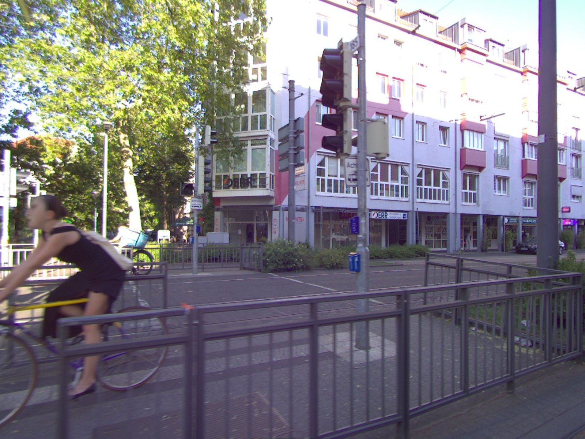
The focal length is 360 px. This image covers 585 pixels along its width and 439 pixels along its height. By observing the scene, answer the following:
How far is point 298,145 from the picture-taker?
12706 mm

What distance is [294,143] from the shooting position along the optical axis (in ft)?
42.3

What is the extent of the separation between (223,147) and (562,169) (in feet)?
116

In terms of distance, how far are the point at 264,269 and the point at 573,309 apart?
326 inches

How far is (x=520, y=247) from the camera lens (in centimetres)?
3014

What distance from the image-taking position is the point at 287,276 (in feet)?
33.5

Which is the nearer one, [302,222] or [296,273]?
[296,273]

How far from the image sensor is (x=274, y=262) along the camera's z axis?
11.8 metres

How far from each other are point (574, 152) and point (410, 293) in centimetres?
4137

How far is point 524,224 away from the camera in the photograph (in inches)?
1529

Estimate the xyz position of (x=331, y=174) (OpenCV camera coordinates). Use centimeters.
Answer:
(250, -277, 2325)

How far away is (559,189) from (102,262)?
145 feet

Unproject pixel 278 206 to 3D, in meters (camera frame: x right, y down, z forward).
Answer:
(-0.83, -0.76, 21.26)

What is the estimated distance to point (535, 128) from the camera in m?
5.59

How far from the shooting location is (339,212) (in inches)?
1045

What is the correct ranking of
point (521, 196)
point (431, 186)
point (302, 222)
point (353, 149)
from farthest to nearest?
point (521, 196) → point (431, 186) → point (353, 149) → point (302, 222)

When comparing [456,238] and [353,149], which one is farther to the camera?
[456,238]

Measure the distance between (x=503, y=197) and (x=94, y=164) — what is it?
35347mm

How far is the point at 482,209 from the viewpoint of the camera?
30.6 m

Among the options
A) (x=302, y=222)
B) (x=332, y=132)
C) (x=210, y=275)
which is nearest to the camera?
(x=332, y=132)

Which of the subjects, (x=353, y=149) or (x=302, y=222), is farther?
(x=353, y=149)

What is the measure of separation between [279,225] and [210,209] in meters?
4.74

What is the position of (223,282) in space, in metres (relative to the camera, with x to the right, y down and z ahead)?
(-1.73, 1.53, 8.98)
